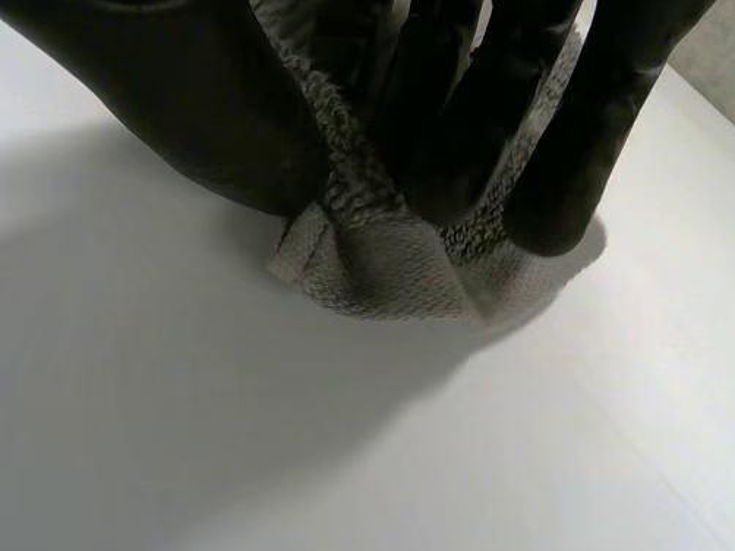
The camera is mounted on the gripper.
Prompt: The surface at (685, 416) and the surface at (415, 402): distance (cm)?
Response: 12.0 cm

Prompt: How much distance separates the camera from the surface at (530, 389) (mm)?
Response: 201 mm

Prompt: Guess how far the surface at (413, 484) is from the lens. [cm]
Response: 16.9 cm

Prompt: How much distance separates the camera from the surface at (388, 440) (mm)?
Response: 172 mm

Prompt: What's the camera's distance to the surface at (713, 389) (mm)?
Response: 242 mm

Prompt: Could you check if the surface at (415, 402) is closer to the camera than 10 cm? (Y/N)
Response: N

